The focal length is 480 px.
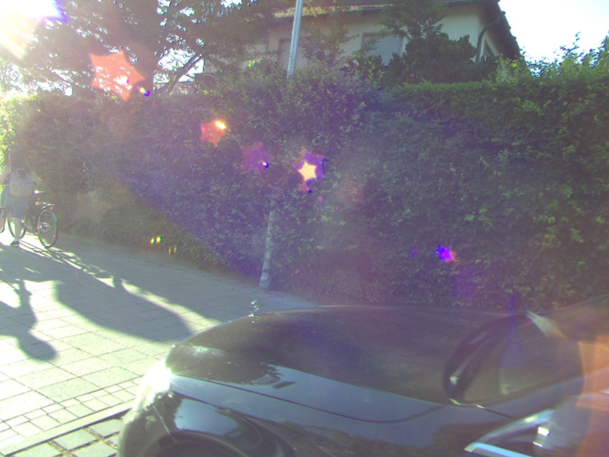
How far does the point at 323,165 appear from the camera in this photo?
652 cm

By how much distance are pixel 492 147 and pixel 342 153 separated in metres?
2.05

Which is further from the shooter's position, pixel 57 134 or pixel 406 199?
pixel 57 134

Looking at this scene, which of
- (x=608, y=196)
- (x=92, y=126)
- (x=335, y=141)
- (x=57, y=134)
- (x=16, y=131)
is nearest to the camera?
(x=608, y=196)

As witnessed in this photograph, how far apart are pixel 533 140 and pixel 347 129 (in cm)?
244

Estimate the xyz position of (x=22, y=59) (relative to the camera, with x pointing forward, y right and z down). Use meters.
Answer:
(13.55, -7.46, -4.36)

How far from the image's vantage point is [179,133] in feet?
26.9

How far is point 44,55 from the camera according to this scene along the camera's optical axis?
44.0 feet

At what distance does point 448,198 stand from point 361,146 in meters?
1.44

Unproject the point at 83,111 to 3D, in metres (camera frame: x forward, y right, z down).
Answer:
(10.03, -4.37, -2.26)

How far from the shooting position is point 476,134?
205 inches

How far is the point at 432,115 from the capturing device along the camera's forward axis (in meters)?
5.87

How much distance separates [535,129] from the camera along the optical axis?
15.4ft

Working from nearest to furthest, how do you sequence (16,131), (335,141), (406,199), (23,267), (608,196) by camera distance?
(608,196), (406,199), (335,141), (23,267), (16,131)

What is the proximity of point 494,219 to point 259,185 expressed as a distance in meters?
3.38

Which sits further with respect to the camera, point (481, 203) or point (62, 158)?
point (62, 158)

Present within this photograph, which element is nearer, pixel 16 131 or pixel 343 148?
pixel 343 148

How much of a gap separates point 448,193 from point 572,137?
4.69 feet

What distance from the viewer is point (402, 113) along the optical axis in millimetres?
5914

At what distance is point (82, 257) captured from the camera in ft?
27.9

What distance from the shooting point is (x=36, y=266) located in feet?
24.6

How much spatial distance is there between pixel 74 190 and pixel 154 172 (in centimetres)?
261

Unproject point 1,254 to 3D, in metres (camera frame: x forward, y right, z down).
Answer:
(8.26, -4.85, 0.40)
